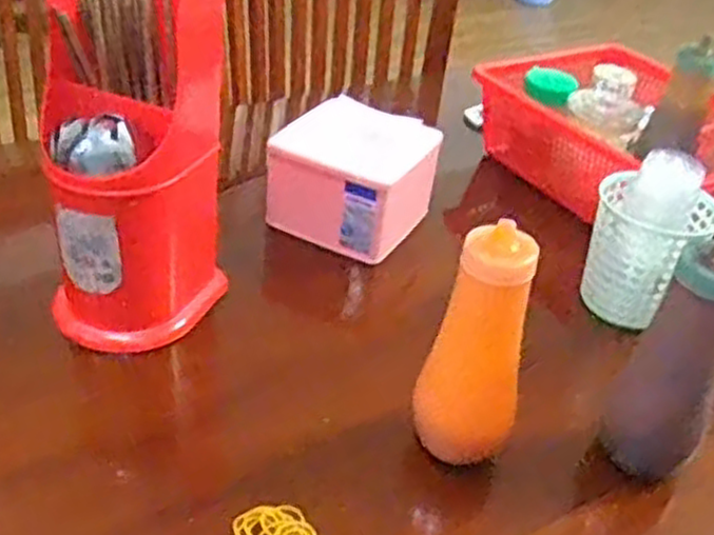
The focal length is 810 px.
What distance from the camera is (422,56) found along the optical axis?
3.717ft

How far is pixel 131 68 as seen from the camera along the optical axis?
573mm

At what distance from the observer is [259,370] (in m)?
0.821

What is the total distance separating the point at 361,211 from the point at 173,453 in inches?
12.40

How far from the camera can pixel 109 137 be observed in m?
0.545

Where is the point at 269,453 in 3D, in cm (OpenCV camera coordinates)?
(-9.0, 19.0, 82.6)

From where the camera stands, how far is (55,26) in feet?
1.820

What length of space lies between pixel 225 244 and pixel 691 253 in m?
0.452

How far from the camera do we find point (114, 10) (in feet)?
1.810

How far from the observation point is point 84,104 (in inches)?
22.11

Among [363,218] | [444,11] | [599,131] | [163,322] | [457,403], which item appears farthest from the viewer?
[444,11]

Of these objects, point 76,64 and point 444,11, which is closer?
point 76,64

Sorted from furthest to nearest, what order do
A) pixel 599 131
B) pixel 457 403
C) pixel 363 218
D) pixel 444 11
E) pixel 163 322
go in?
pixel 444 11 → pixel 599 131 → pixel 363 218 → pixel 163 322 → pixel 457 403

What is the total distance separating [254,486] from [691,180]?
50.1cm

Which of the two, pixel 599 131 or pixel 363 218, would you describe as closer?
pixel 363 218

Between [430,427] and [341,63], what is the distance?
678 millimetres

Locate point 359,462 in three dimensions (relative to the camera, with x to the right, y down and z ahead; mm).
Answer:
(2, 201, 830)

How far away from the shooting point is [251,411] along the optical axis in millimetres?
826

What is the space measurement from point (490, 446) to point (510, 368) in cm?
6.1

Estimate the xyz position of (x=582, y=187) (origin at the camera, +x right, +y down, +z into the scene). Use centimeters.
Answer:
(21.6, -7.6, 78.3)

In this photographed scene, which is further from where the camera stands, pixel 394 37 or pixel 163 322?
pixel 394 37

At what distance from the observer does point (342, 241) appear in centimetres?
74.7

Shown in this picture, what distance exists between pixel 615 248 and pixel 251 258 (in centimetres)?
34.7
